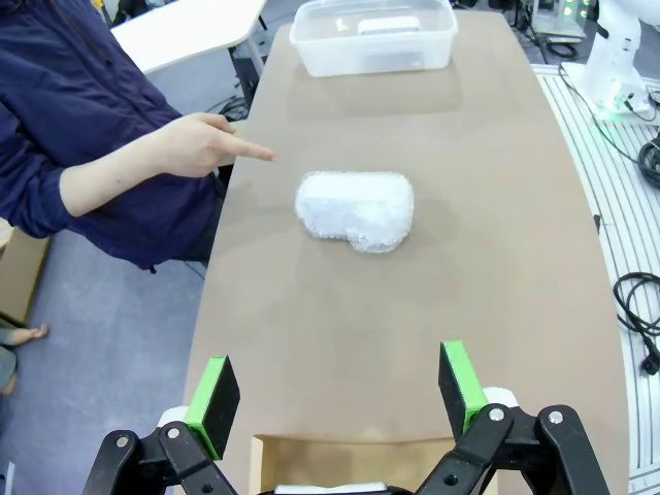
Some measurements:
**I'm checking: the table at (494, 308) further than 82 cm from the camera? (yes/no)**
No.

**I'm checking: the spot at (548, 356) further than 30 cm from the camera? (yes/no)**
Yes.

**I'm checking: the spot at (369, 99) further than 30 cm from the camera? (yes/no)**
Yes.

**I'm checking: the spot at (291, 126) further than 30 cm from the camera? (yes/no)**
Yes.

